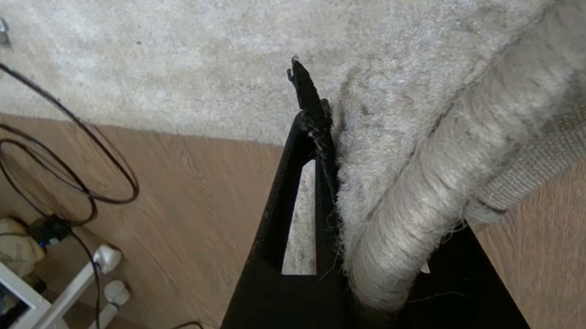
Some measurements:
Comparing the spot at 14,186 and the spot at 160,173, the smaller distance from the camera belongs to the spot at 160,173.
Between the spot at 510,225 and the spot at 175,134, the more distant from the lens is the spot at 175,134.
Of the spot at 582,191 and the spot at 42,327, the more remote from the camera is the spot at 42,327.
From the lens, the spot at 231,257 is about 82.1 cm away.
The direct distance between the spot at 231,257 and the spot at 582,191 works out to 53.6 cm.
